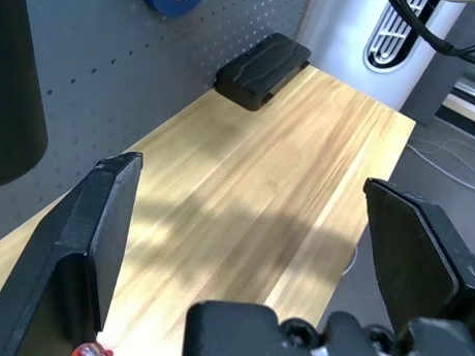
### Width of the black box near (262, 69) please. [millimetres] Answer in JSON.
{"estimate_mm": 82}

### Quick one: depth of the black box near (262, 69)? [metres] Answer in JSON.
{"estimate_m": 0.634}

